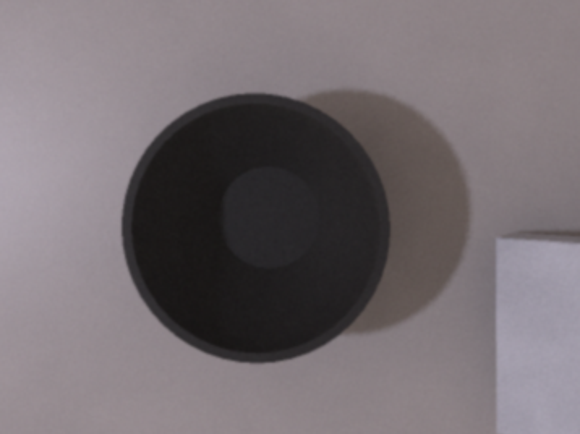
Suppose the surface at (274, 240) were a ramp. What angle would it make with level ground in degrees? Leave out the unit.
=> 0
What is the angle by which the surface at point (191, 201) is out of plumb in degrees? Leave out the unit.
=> 40
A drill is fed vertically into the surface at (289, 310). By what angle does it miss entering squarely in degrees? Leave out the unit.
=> 55
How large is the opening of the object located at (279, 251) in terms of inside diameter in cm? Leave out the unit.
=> 7
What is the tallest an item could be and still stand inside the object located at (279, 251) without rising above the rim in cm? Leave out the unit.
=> 3
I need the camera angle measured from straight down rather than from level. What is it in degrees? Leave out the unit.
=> 8
